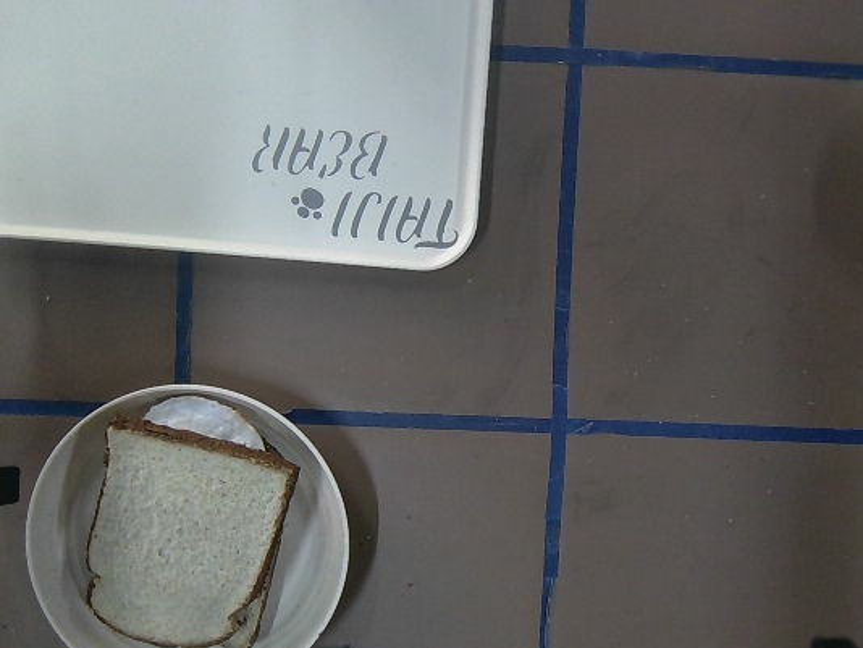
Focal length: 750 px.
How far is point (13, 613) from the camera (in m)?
0.496
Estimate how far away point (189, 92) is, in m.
0.473
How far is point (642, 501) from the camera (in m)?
0.501
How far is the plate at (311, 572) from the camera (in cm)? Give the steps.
Real size ≈ 20.0 cm
Edge pixels: (26, 542), (348, 542)
Size in pixels = 348 - 26 = 322 px
Distance = focal length · real size / size in pixels = 750 · 20.0 / 322 = 46.6 cm
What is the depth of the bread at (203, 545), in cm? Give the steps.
Real size ≈ 10.7 cm
Edge pixels: (94, 517), (273, 563)
Size in pixels = √((273 - 94)² + (563 - 517)²) = 185 px
Distance = focal length · real size / size in pixels = 750 · 10.7 / 185 = 43.4 cm
